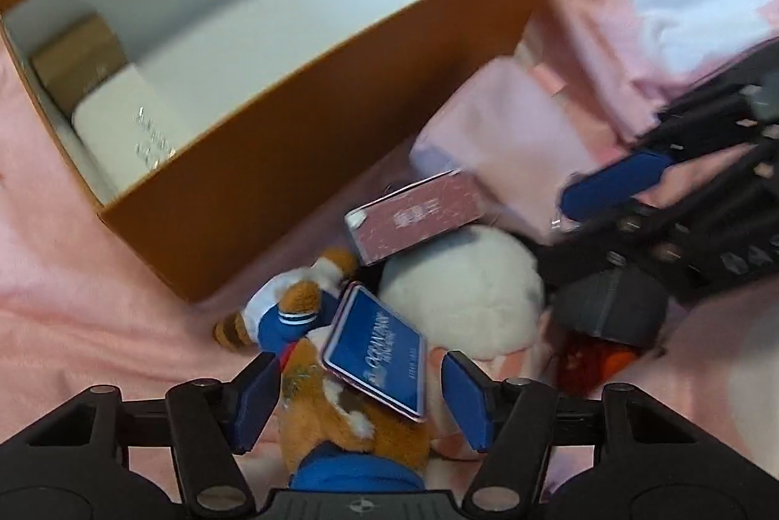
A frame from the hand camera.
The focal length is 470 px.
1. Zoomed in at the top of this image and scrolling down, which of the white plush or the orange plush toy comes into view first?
the white plush
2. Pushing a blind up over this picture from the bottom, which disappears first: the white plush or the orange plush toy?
the orange plush toy
